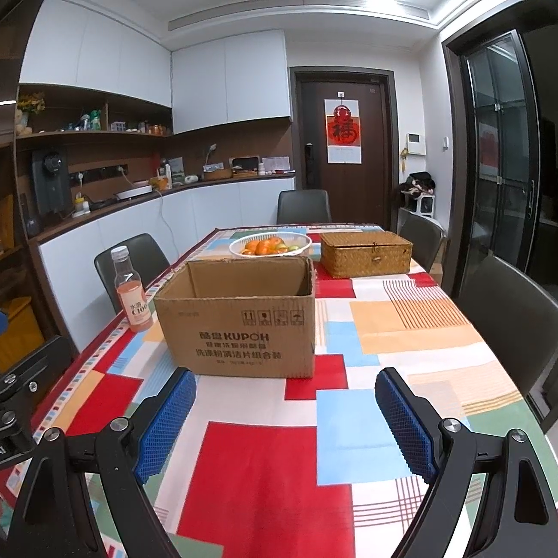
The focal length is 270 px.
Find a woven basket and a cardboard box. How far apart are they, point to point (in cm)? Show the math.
Woven basket: pixel (371, 253), depth ≈ 70.1 cm
Cardboard box: pixel (230, 316), depth ≈ 35.1 cm
Offset in the image plane ≈ 34.4 cm
Depth offset = 70.1 − 35.1 = 35.0 cm
Straight-line distance = √(offset in the image plane² + depth offset²) = √(34.4² + 35.0²) = 49.1 cm
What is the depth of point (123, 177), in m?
1.656
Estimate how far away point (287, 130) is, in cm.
203.8
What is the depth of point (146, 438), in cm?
6.9
